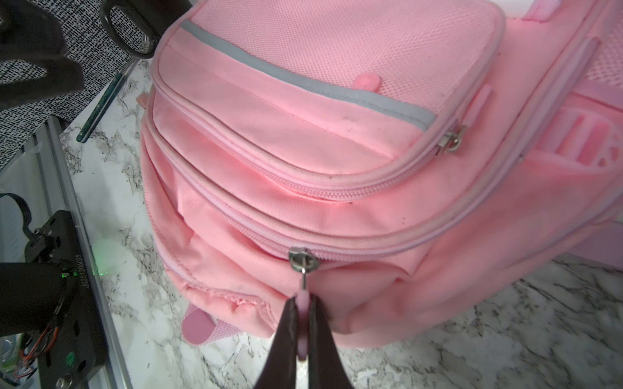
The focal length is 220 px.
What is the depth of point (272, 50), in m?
0.14
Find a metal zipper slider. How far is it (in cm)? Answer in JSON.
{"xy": [303, 262], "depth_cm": 10.0}
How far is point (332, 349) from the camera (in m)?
0.07
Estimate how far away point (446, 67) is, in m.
0.10
